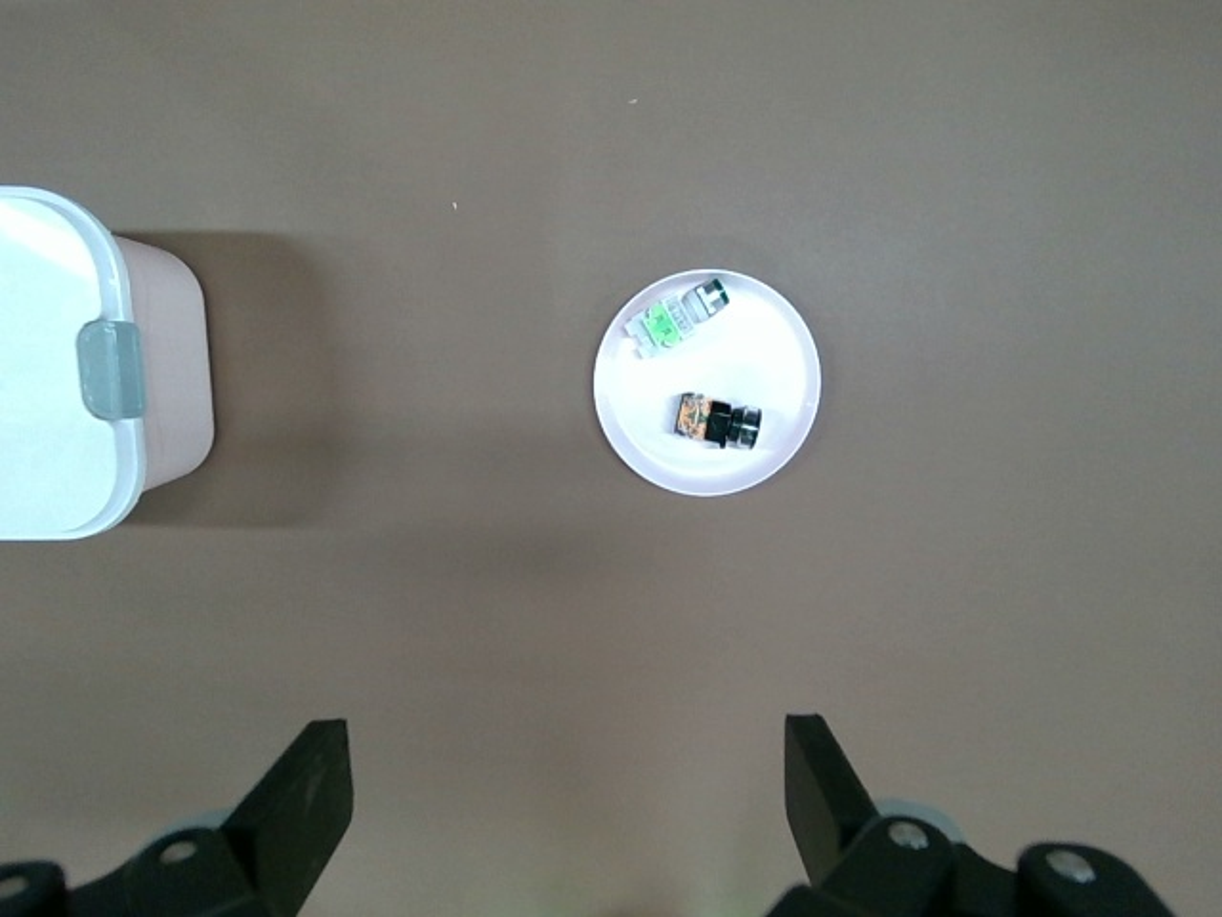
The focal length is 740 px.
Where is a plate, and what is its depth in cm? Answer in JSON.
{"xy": [753, 358], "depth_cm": 61.2}
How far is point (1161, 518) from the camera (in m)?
0.614
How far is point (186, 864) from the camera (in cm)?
10.1
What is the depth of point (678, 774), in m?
0.680
